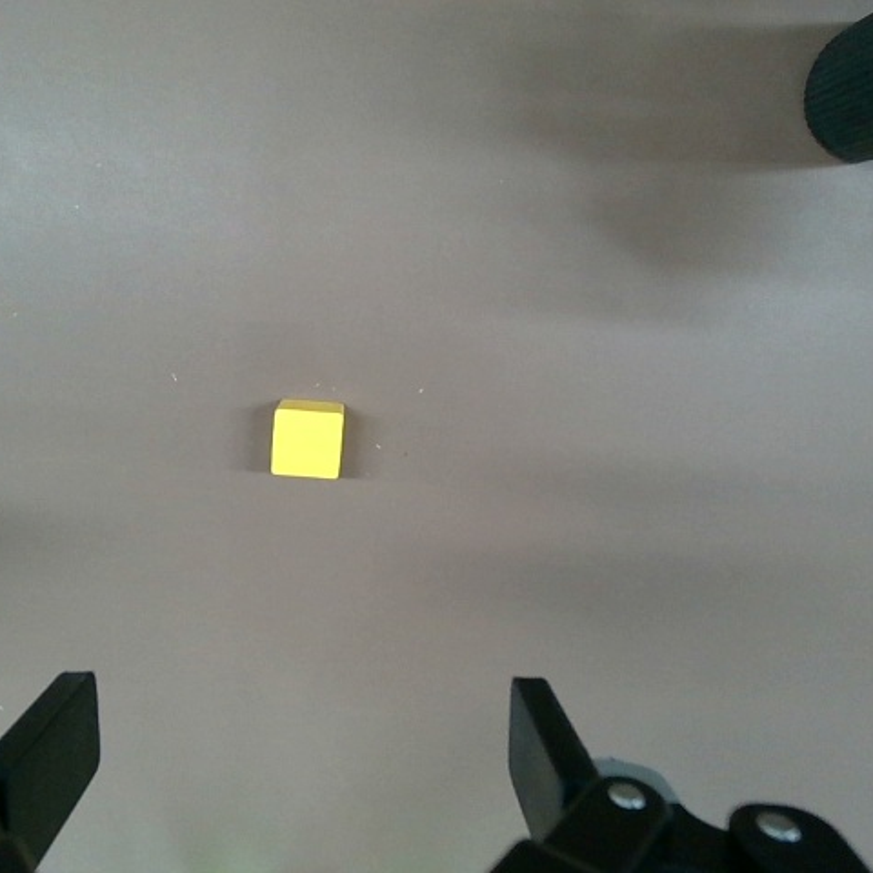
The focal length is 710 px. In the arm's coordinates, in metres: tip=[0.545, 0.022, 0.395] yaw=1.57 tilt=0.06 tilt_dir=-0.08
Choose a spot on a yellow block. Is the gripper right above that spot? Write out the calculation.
Yellow block: at (310, 426)
Spot straight below the gripper: (339, 435)
Error right in the image ≈ -0.022 m
Error up in the image ≈ 0.007 m
Image right, in the arm's axes = (cos(yaw), sin(yaw)) = (cos(1.57), sin(1.57)) = (0.001, 1.000)
Image up, in the arm's axes = (-sin(yaw), cos(yaw)) = (-1.000, 0.001)
Move = error right · image right + error up · image up = -0.022 · (0.001, 1.000) + 0.007 · (-1.000, 0.001) = (-0.007, -0.022) m
Target = tip + move = (0.545, 0.022) + (-0.007, -0.022) = (0.538, 0.000) m
Length of the move = √((-0.007)² + (-0.022)²) = 0.023 m
Lined up (within 0.02 m)? 0.023 ≥ 0.02, so no
